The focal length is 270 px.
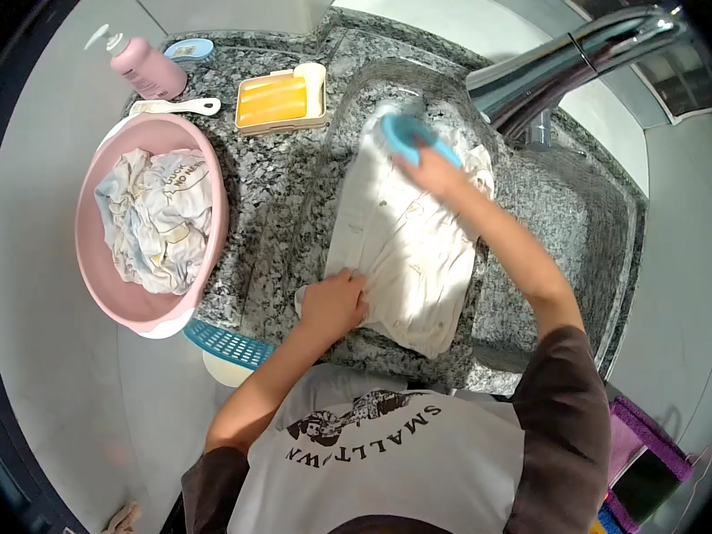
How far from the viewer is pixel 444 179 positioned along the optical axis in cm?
36.4

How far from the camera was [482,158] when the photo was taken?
0.43m

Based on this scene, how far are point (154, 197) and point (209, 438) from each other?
11.86 inches

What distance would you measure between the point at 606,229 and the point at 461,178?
515 millimetres

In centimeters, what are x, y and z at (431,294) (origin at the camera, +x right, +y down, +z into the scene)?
(11.7, 4.3, 41.3)

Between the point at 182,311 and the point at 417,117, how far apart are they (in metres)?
0.49

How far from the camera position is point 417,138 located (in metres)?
0.36

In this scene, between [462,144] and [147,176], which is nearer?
[147,176]

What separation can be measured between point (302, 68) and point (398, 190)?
0.25 metres

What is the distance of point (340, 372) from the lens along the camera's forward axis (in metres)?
0.44

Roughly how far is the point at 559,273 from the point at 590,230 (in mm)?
503

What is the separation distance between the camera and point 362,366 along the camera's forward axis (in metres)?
0.39

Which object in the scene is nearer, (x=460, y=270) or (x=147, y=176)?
(x=147, y=176)

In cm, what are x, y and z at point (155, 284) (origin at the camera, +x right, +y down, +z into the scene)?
(-24.9, 2.0, 27.2)

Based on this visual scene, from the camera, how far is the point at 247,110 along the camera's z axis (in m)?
0.31

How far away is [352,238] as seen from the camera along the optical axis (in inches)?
16.51

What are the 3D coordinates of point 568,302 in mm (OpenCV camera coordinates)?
(251, 40, 249)

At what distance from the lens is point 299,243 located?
1.319 ft

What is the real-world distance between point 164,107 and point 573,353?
2.004ft

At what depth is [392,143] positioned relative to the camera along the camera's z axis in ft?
1.25
